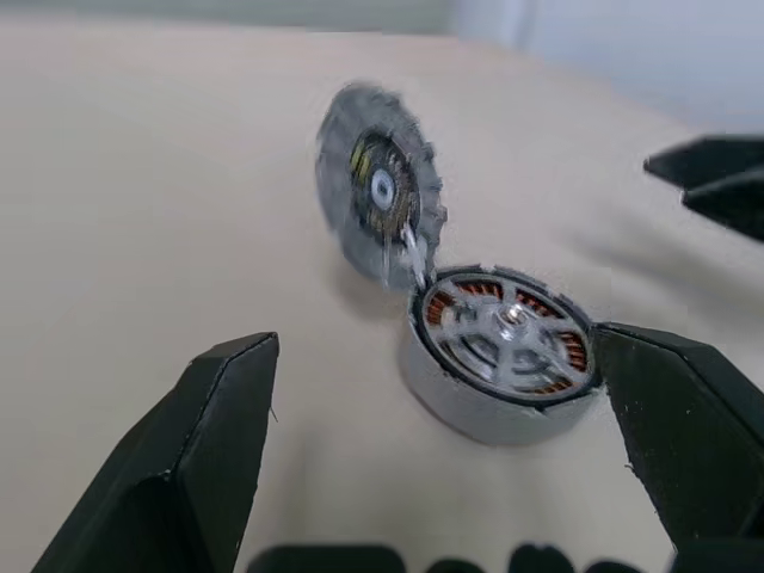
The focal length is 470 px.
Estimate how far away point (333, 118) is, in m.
0.191
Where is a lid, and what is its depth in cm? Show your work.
Position in the image: (377, 179)
Endpoints: (354, 83), (404, 289)
Span in the image = sqrt((404 - 354)**2 + (289 - 83)**2) = 212 px
Real span ~ 8.9 cm
Depth = focal length * real span / span in the image = 470 * 8.9 / 212 = 19.7 cm
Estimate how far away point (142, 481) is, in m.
0.058
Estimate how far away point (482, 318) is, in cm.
20.0
